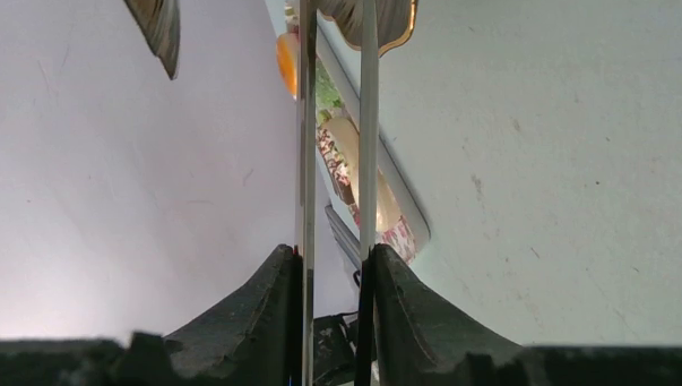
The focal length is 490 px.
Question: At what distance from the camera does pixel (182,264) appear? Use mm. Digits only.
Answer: 893

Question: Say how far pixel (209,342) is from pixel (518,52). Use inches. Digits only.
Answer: 7.6

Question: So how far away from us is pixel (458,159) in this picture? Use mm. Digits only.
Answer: 316

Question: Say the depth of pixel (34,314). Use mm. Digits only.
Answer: 836

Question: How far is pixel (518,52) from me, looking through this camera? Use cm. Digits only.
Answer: 21.5

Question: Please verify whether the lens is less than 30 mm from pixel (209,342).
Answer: No.

